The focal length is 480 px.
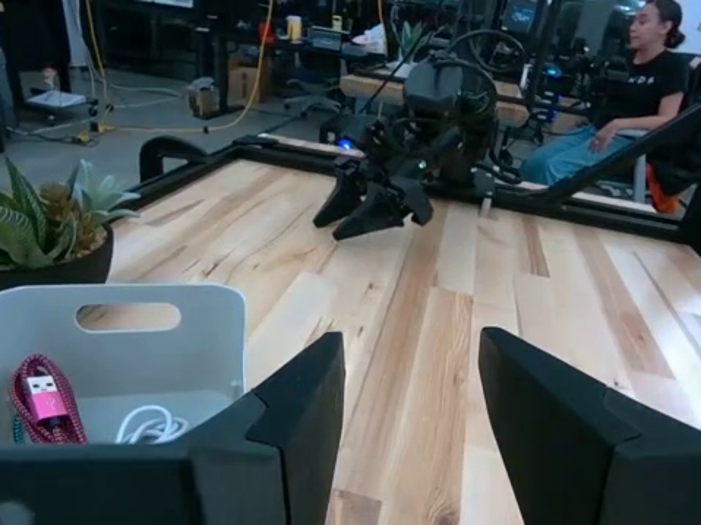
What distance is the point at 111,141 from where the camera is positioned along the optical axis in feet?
11.462

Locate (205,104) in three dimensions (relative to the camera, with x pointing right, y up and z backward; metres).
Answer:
(-1.363, 1.490, -4.524)

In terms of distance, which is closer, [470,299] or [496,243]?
[470,299]

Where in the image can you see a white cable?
(152, 429)

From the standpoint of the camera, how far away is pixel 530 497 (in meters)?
0.079

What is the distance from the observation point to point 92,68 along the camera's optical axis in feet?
14.851

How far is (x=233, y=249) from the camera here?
1.691 feet

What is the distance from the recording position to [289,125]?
14.706ft

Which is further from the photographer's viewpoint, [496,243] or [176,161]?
[176,161]

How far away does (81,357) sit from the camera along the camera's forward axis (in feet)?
0.931

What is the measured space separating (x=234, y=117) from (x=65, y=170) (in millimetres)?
1933

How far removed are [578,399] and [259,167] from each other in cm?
76.0

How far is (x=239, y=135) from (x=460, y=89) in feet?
12.294

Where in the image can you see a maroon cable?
(41, 402)

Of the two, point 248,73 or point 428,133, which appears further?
point 248,73

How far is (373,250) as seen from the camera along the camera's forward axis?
0.549 m

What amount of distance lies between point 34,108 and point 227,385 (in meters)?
4.016

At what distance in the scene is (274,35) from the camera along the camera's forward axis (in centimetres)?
409.2

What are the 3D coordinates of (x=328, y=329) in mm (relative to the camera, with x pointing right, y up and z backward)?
(-18, -57, -404)
